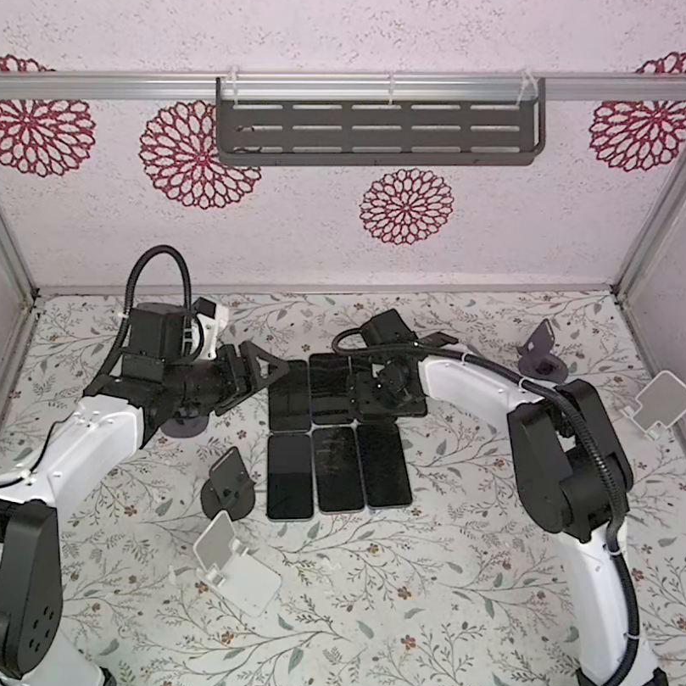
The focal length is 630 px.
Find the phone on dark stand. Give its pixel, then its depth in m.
(289, 453), 1.001 m
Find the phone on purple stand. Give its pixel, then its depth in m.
(288, 404), 1.080 m
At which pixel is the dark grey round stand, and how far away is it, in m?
(231, 488), 0.910 m
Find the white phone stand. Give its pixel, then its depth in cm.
(252, 583), 87.4 cm
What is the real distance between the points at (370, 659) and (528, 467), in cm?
37.6
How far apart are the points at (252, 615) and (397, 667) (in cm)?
20.0
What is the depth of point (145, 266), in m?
0.72
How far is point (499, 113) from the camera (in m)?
1.00
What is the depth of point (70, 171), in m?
1.08
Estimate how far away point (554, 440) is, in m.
0.60
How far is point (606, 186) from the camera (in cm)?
111.7
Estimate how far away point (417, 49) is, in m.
0.93
